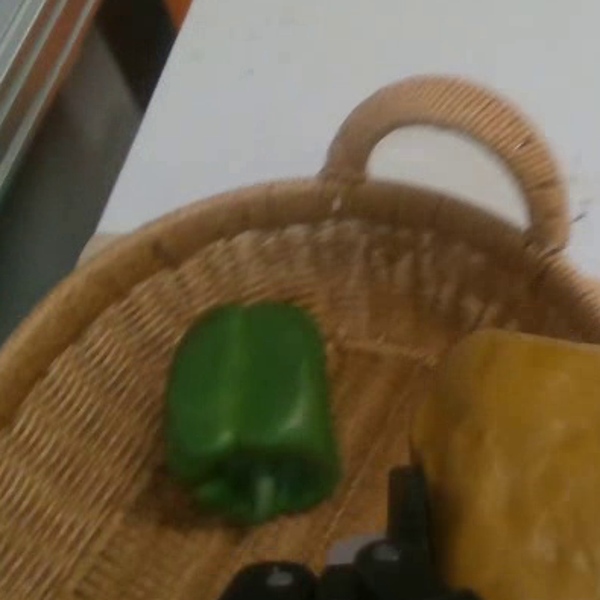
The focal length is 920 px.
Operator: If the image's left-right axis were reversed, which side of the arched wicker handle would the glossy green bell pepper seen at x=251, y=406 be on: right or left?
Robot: Right
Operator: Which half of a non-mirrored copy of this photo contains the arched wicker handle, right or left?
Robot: Right
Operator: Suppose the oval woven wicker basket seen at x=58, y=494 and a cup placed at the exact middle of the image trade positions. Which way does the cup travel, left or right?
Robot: Left
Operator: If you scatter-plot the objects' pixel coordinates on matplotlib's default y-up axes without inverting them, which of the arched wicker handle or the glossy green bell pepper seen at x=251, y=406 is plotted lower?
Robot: The arched wicker handle
